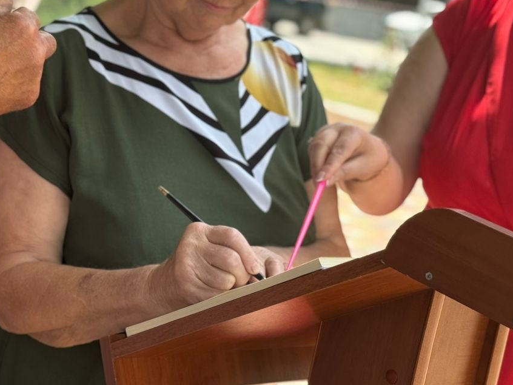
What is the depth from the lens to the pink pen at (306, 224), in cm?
178.5
